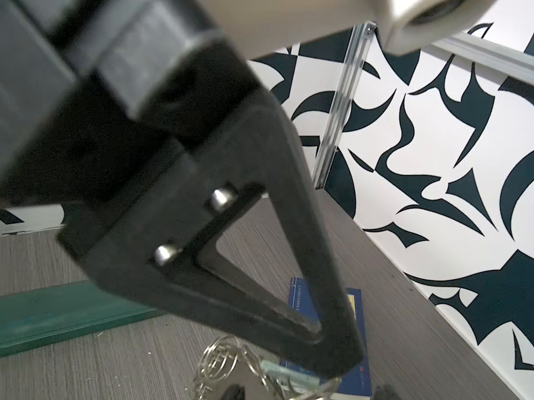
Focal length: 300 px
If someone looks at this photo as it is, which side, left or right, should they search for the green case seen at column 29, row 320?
left
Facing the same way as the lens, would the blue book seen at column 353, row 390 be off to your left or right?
right
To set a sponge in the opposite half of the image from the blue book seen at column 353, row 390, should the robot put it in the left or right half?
left
